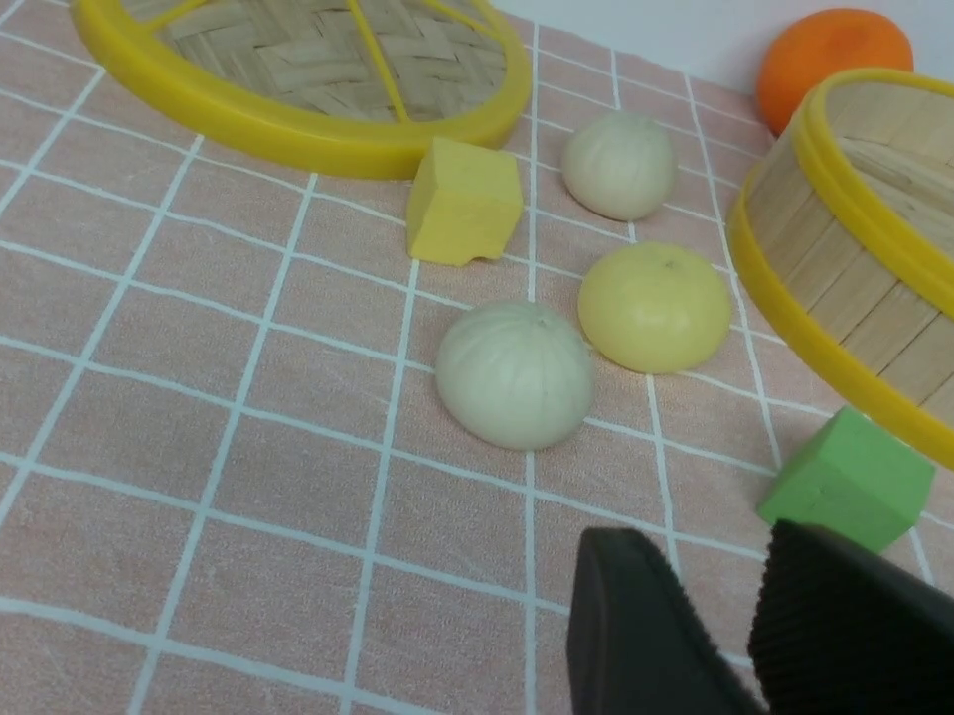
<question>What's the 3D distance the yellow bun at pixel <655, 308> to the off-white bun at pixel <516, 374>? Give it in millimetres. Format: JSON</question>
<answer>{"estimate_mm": 76}</answer>
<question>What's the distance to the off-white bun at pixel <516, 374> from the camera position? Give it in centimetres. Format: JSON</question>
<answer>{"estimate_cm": 27.7}</answer>
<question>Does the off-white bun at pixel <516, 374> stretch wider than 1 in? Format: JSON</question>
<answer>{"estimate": true}</answer>
